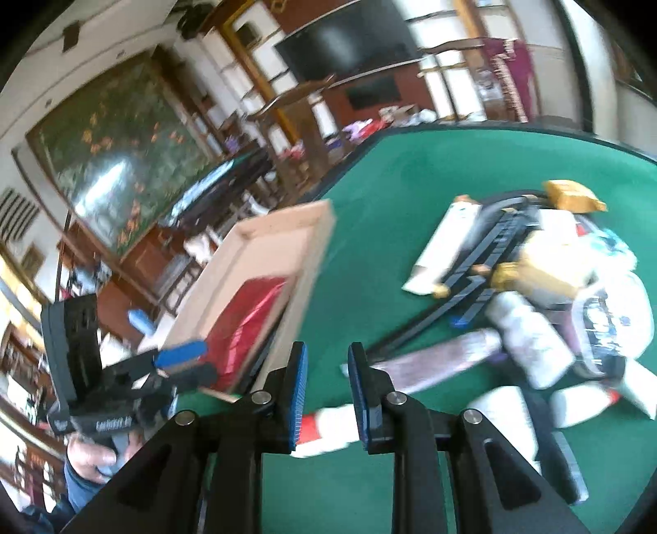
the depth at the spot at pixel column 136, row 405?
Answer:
11.5 cm
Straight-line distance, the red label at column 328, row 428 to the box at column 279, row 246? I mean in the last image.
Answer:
29.9 cm
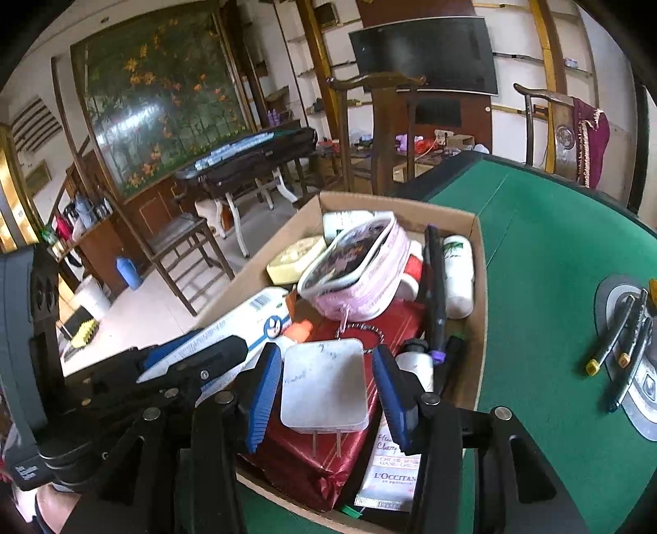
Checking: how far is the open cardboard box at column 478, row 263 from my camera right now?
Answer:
19.3 cm
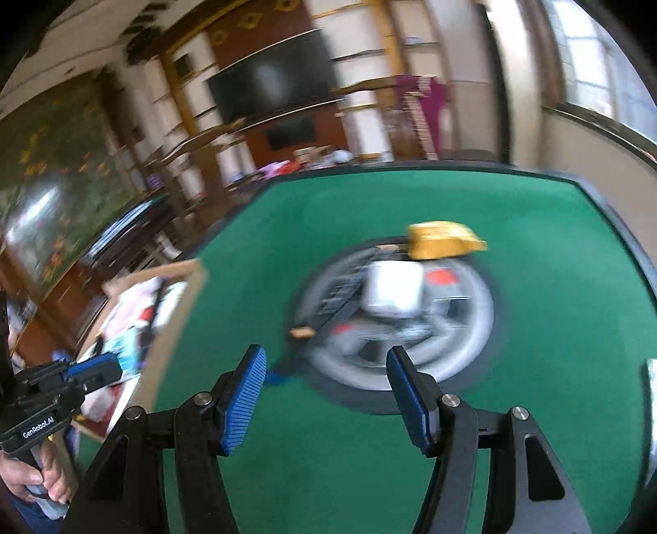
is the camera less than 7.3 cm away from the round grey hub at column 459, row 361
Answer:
nope
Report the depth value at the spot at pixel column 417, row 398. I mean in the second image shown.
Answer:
7.5 cm
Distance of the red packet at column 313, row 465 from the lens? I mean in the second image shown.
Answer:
11.1 cm
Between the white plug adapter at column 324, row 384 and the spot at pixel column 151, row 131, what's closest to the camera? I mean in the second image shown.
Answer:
the white plug adapter at column 324, row 384
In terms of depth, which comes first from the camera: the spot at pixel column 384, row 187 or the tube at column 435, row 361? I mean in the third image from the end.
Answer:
the tube at column 435, row 361
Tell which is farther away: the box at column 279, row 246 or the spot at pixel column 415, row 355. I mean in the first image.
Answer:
the box at column 279, row 246
